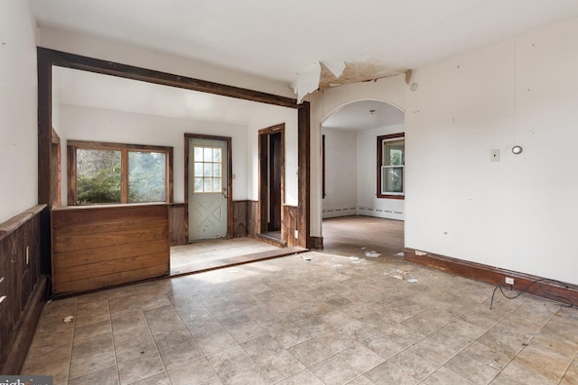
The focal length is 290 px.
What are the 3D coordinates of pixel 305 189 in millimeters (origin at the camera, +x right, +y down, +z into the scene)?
(283, -50, 4786)

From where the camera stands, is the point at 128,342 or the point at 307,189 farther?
the point at 307,189

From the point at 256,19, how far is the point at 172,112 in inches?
126

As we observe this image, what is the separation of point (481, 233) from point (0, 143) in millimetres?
4265

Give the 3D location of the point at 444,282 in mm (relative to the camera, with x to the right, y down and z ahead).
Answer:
(1795, 1029, 3261)

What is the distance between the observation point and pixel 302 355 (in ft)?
6.34

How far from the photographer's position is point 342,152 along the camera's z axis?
9.14m

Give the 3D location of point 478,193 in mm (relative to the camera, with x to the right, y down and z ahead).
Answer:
(2225, 11, 3312)

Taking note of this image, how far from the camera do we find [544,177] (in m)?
2.78

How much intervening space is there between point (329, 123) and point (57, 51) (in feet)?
20.1

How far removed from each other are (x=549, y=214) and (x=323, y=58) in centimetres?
300

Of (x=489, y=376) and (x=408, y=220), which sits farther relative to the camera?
(x=408, y=220)

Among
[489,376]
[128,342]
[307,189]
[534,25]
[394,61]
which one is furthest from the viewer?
[307,189]

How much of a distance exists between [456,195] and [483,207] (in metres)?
0.34

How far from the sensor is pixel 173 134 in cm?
550

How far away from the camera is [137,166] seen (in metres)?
5.26

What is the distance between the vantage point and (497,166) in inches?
123

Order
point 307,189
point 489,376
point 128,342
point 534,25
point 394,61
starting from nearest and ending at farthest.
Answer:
point 489,376 → point 128,342 → point 534,25 → point 394,61 → point 307,189

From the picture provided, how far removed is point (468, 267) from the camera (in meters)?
3.38

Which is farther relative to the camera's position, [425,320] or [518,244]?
[518,244]

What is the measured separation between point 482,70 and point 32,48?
4558 mm

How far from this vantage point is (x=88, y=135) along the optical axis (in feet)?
15.7

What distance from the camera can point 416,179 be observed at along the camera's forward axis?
395 cm
